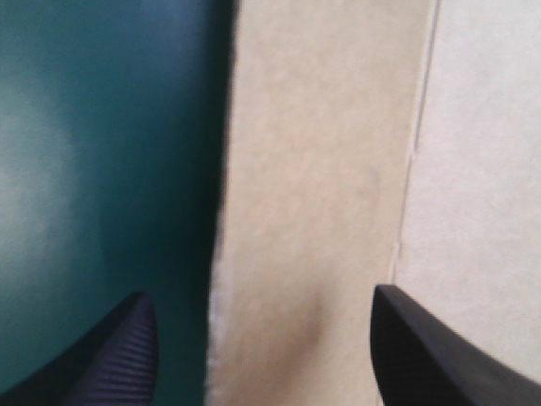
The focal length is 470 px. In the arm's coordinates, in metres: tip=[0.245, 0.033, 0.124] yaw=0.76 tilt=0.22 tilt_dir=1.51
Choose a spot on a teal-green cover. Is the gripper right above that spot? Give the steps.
Teal-green cover: at (74, 139)
Where the gripper would land: (238, 254)
Gap right in the image ≈ -0.053 m
Gap up in the image ≈ 0.045 m
Image right, in the arm's axes = (cos(yaw), sin(yaw)) = (cos(0.76), sin(0.76)) = (0.725, 0.689)
Image up, in the arm's axes = (-sin(yaw), cos(yaw)) = (-0.689, 0.725)
Move = gap right * image right + gap up * image up = -0.053 * (0.725, 0.689) + 0.045 * (-0.689, 0.725) = (-0.069, -0.004) m
New position = tip + move = (0.245, 0.033) + (-0.069, -0.004) = (0.176, 0.029) m
Length of the move = sqrt((-0.069)^2 + (-0.004)^2) = 0.069 m
Lined up (within 0.02 m)? 0.069 >= 0.02, so no
